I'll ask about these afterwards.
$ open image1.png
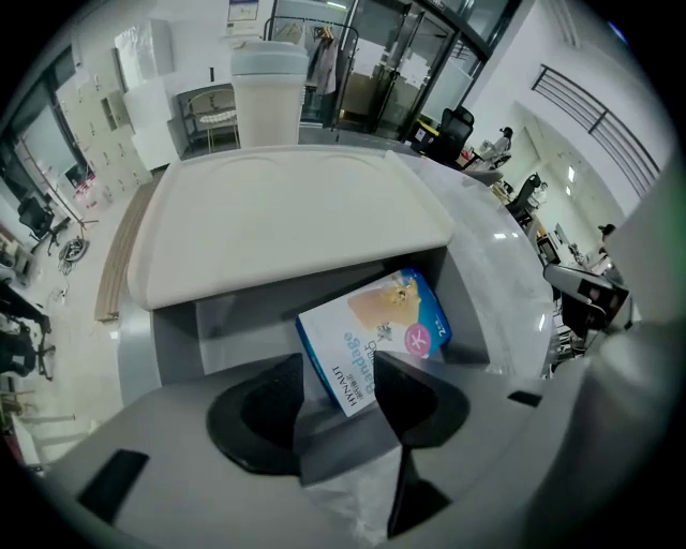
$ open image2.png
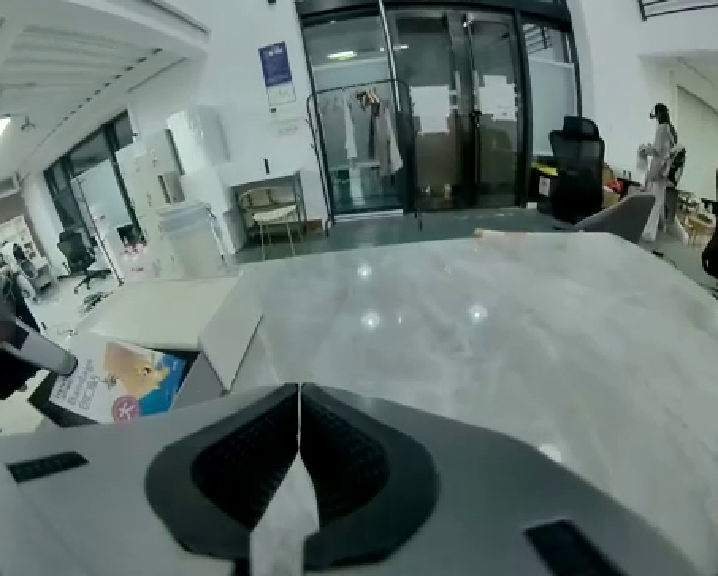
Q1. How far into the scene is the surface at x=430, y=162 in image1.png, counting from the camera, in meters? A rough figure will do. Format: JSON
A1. {"result_m": 0.5}

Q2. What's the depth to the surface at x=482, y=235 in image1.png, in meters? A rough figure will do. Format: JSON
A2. {"result_m": 0.3}

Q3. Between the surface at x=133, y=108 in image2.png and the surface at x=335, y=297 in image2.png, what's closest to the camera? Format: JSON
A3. {"result": "surface at x=335, y=297 in image2.png"}

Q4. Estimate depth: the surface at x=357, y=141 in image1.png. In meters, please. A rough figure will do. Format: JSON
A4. {"result_m": 2.1}

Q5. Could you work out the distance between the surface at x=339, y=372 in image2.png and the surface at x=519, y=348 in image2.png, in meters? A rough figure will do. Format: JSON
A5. {"result_m": 0.2}

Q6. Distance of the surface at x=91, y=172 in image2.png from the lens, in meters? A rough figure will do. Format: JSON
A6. {"result_m": 2.1}

